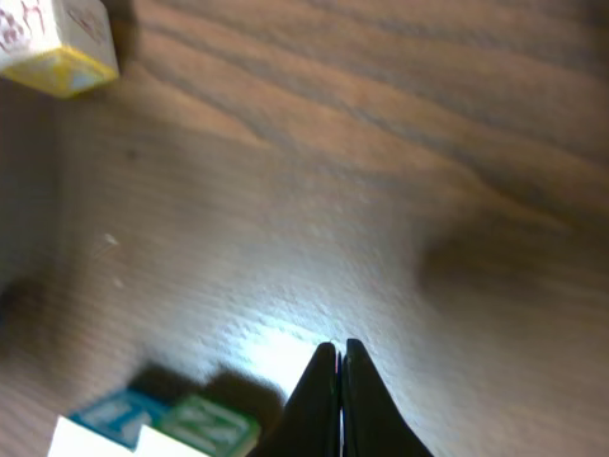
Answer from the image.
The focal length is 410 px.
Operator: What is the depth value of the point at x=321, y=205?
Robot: Depth: 0.147 m.
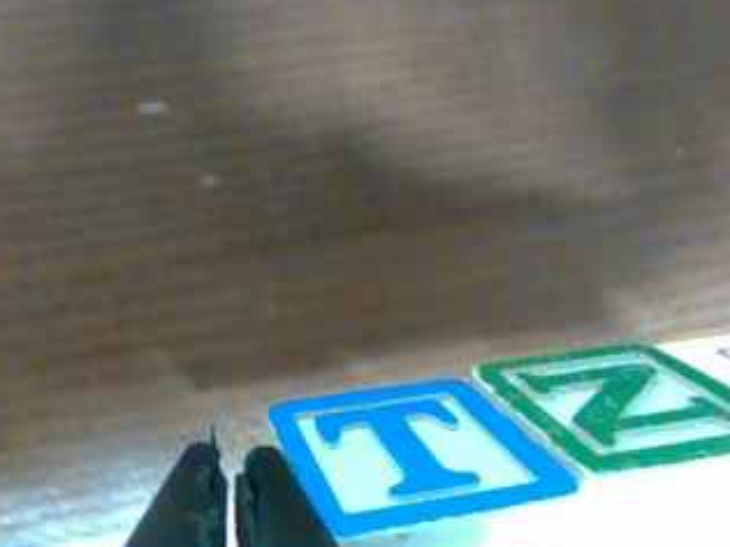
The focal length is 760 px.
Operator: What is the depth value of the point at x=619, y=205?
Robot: Depth: 0.174 m.
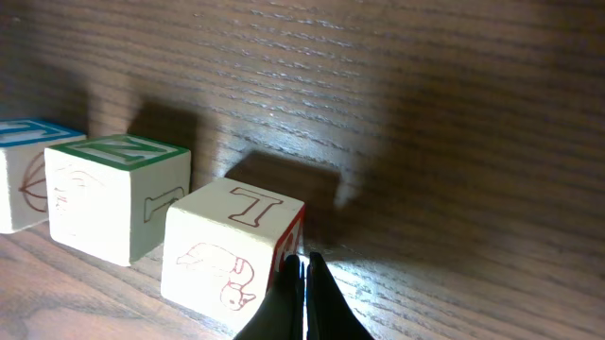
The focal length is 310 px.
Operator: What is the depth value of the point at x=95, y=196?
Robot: Depth: 0.083 m.
